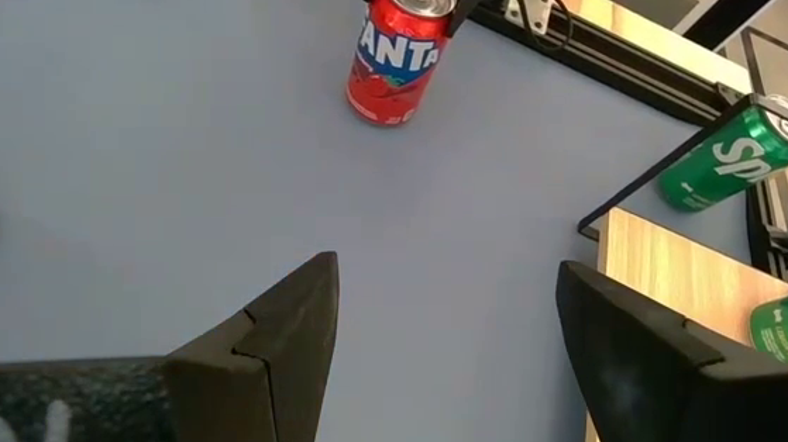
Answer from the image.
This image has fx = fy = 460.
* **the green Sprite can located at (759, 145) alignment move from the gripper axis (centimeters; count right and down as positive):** (27.9, 3.4)
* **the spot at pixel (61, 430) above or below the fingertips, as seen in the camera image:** below
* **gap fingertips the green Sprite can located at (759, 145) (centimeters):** 39.6
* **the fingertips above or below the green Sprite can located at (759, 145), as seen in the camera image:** below
